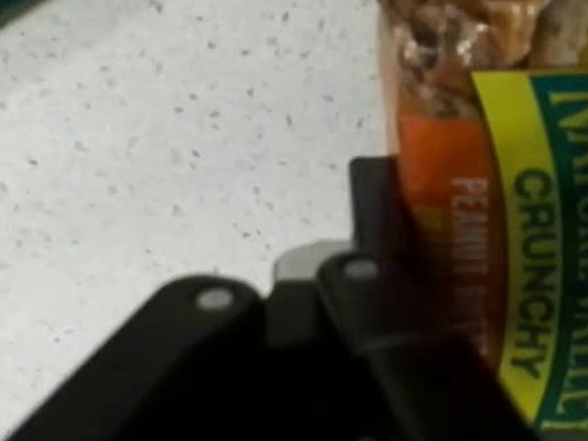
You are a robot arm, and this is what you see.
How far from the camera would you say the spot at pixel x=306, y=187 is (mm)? Approximately 293 millimetres.
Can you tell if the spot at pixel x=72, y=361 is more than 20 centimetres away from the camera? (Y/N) Y.
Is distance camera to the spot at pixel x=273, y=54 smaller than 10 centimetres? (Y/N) N.
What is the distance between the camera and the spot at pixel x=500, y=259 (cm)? Roughly 14.6 centimetres from the viewpoint.
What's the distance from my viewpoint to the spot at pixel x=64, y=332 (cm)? 33.5 centimetres from the camera.
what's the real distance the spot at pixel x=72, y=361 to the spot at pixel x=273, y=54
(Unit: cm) roughly 13.7 centimetres
